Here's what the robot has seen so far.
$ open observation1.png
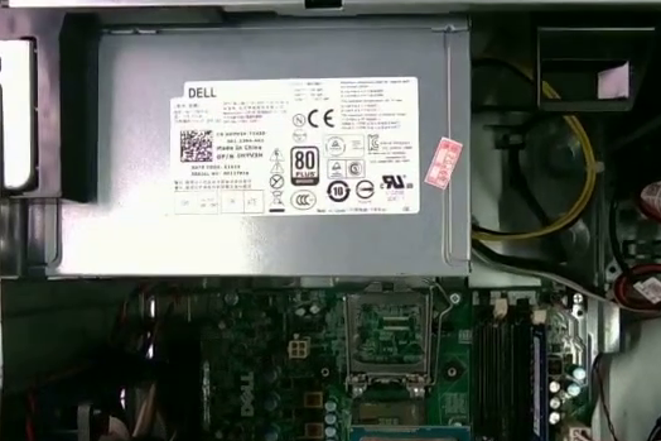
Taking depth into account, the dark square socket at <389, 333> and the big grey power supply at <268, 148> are 6 inches apart.
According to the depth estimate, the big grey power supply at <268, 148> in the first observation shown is 6 inches from the camera.
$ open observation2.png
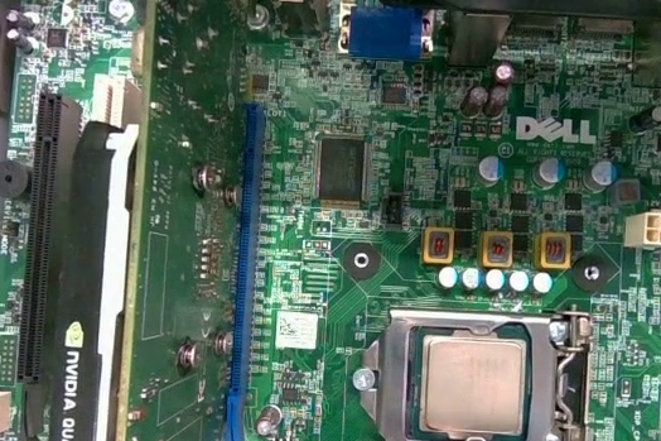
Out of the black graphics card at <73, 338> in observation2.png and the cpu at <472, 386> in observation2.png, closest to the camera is the black graphics card.
